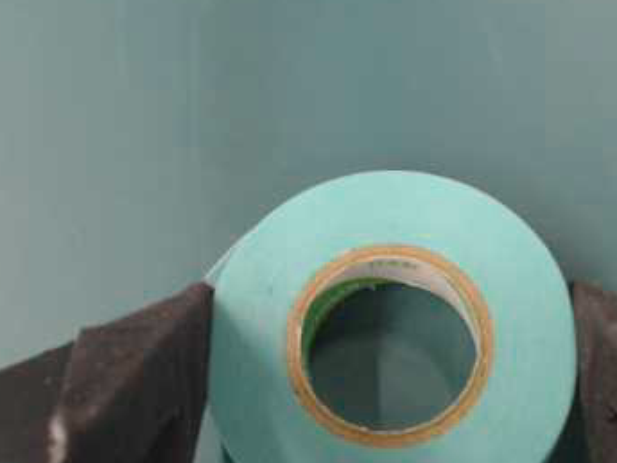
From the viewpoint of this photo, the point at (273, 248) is 16.7 cm away.
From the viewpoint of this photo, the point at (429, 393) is 17.0 cm away.
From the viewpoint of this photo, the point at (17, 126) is 19.7 cm away.
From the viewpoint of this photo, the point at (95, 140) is 19.4 cm away.
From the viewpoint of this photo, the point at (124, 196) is 19.0 cm away.
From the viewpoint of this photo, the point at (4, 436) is 9.7 cm away.
